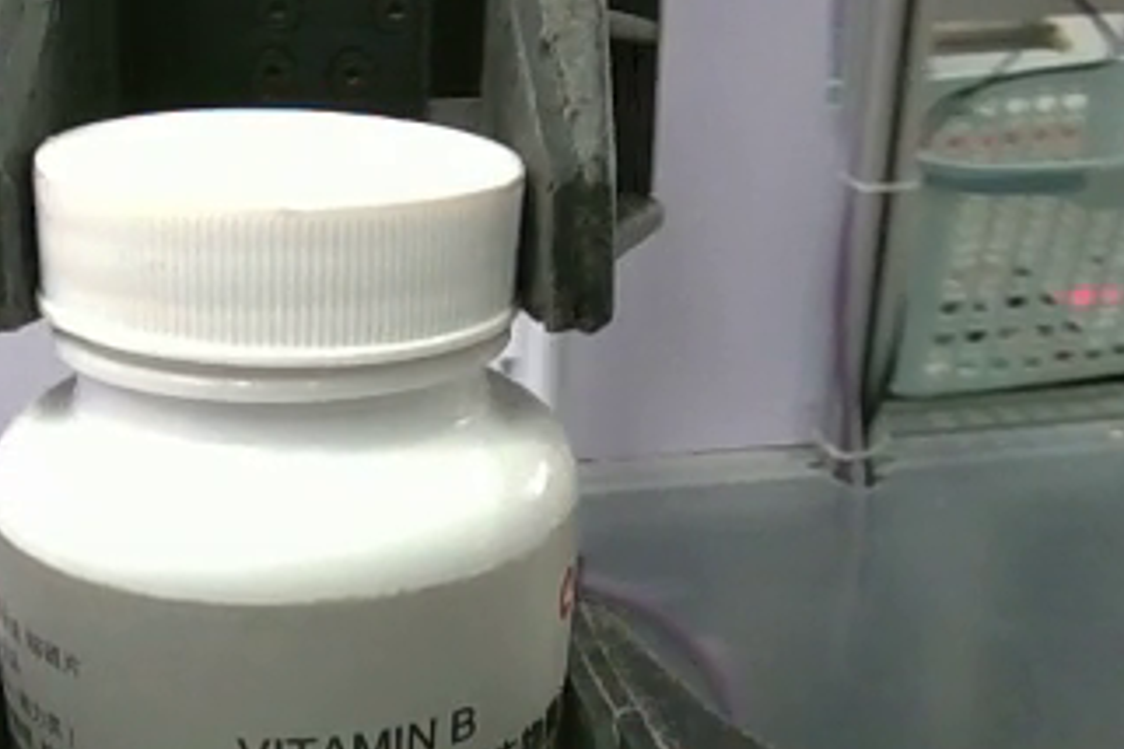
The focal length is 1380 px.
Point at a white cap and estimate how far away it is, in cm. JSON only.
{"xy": [208, 236], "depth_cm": 9.1}
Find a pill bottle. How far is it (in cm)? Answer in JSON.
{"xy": [288, 551], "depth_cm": 9.5}
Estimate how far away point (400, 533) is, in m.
0.10
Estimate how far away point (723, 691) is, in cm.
66.7
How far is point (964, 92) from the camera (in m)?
0.97
